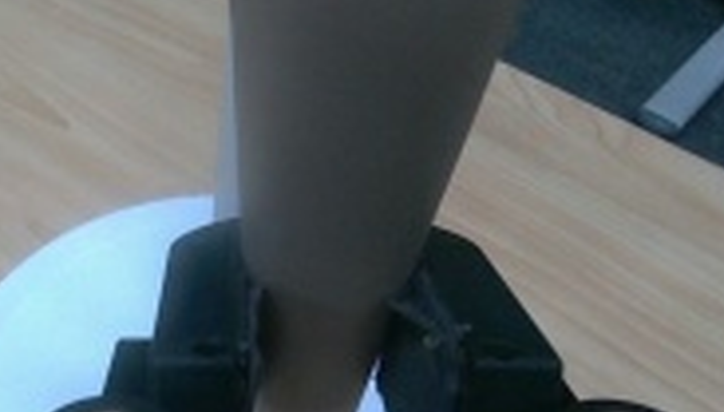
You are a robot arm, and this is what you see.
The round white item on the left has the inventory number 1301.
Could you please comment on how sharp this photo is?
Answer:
The photo is rather soft and blurry, with little fine detail.
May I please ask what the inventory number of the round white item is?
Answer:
The inventory number of the round white item is 1301.
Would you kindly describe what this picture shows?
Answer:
A black gripper holds a smooth, tapered grey-brown object above a light wood-grain table with a round white item on it, and a dark floor is visible beyond the table's edge.
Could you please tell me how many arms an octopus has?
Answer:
An octopus has eight arms.
Estimate depth: the surface at (100, 184).
Answer:
38.6 cm
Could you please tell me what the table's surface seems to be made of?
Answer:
Wood or wood-effect laminate
If I'm looking through this camera, how far away is the spot seen at (385, 41)?
Answer:
6.5 cm
What is the distance between the camera and the surface at (211, 33)?
Answer:
47.7 cm
